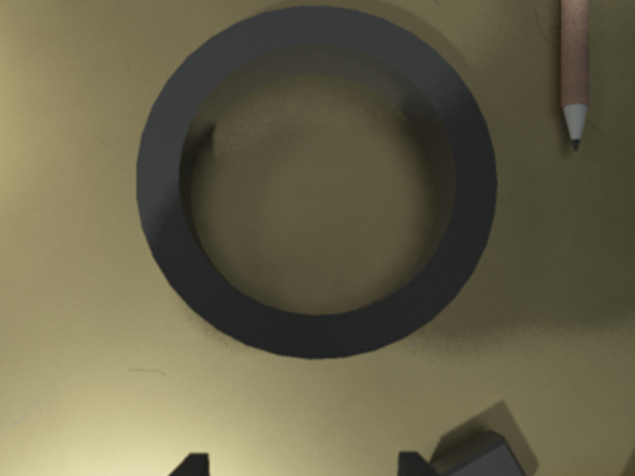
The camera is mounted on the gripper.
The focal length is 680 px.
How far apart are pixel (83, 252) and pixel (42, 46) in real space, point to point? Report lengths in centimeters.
6.7 centimeters
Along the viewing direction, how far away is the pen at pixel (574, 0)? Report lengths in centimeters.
21.2 centimeters
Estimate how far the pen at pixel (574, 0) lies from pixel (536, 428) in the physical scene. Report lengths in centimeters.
13.3 centimeters
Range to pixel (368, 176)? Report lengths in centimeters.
21.0 centimeters
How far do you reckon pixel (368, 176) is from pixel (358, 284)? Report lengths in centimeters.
3.4 centimeters
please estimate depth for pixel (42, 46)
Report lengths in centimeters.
21.1 centimeters
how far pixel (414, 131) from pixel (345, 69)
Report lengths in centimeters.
2.9 centimeters
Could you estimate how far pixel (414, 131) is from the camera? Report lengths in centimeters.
21.3 centimeters
